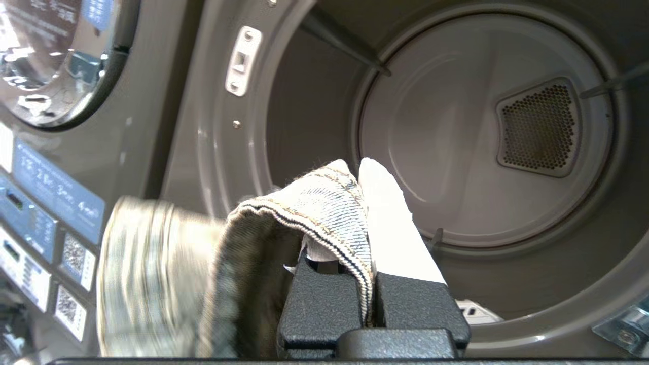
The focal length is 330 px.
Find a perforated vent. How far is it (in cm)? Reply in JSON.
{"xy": [540, 127], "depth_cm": 78.3}
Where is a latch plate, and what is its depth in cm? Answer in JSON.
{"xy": [241, 61], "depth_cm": 39.9}
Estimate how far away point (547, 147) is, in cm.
78.3
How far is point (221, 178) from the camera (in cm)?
43.0
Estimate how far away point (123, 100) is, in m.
0.509
